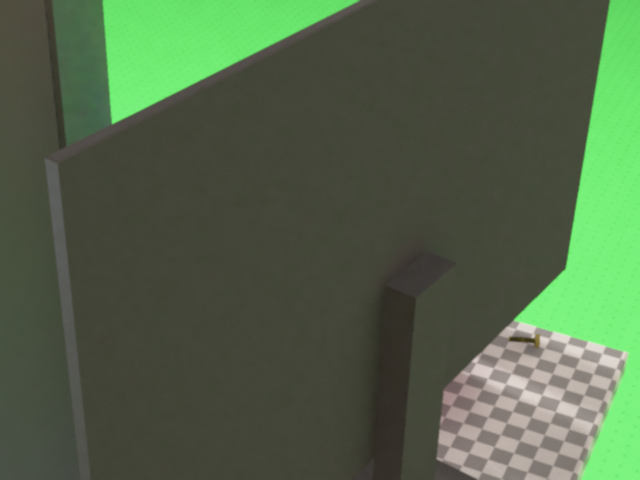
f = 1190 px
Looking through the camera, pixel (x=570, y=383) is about 118.2 cm away.
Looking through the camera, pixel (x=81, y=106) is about 72.2 cm away.
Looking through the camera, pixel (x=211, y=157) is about 60.9 cm away.
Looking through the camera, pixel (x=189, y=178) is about 60.0 cm away.
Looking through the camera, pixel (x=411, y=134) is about 78.3 cm away.
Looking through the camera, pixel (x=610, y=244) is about 272.1 cm away.
